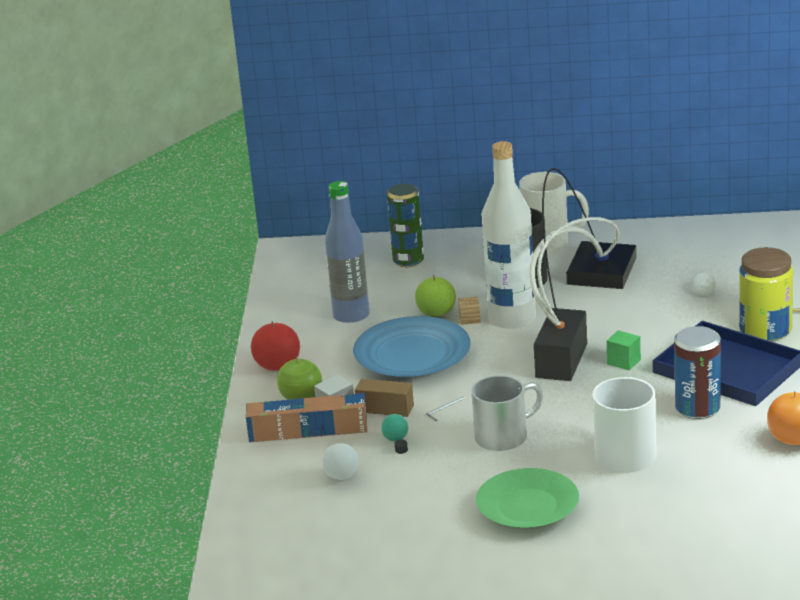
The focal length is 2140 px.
Input: The cube @ <469, 310> or pixel <601, 595>, which one's closer?
Output: pixel <601, 595>
Input: Would the bottle @ <507, 247> be more than 5.9 m from the camera in this shot? Return a boolean.
Output: false
Input: How far is pixel <595, 290> located from the cube @ <469, 310> in metres? Just the number.
Output: 0.22
Input: Let me know the depth of the can @ <405, 225>. Answer in metres. Just the number.
Output: 3.53
Input: Compare the depth of pixel <155, 308> and the ball @ <394, 427>; which is closer to the camera?
Output: ball @ <394, 427>
Input: For this image, determine the depth of pixel <604, 447>. Answer in metres. Just the number.
Output: 2.99
